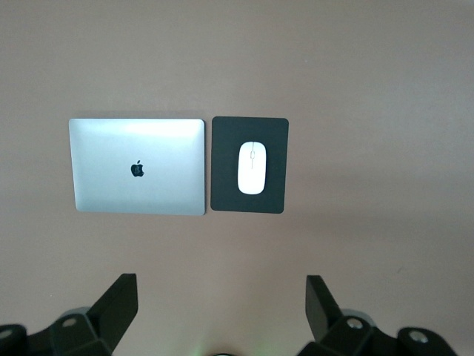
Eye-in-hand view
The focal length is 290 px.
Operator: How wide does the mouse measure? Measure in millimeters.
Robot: around 57 millimeters
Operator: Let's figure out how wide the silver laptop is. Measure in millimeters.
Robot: around 211 millimeters
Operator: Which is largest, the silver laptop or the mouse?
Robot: the silver laptop
